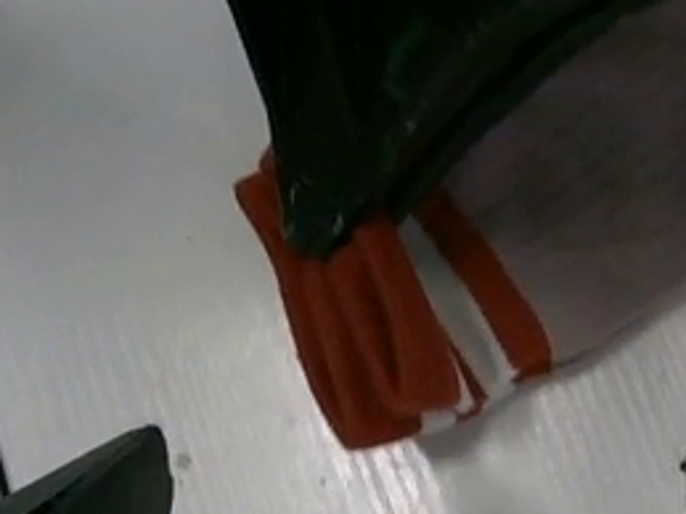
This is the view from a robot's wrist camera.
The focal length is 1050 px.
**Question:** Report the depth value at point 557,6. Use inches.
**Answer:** 6.0 in

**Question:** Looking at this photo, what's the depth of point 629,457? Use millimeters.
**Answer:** 220 mm

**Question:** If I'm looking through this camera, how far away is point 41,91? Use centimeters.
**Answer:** 29.2 cm

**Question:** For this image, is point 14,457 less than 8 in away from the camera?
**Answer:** no

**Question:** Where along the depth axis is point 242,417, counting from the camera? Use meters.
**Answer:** 0.251 m

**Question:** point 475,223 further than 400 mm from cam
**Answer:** no

